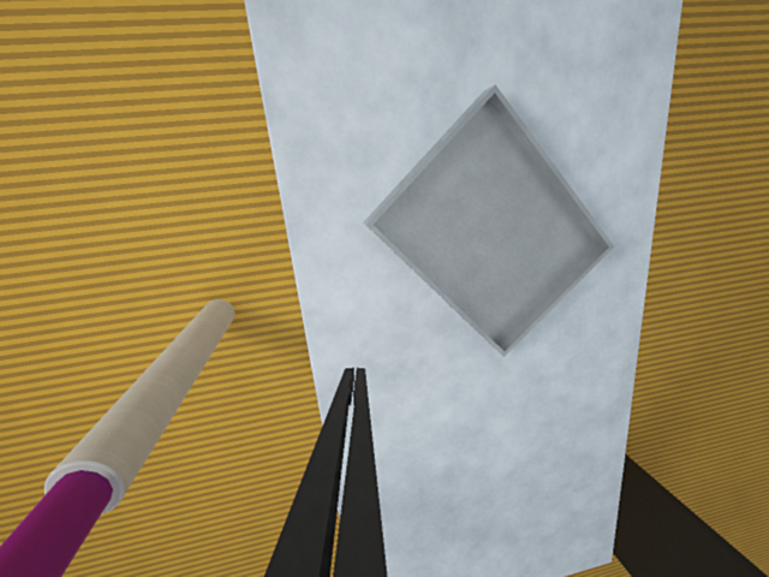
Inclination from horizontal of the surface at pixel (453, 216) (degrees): 0
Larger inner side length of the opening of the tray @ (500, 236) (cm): 26.6
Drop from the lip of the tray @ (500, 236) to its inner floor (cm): 2.3
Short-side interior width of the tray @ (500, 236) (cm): 20.6
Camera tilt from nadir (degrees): 19
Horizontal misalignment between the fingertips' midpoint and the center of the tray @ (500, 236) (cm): 22.1
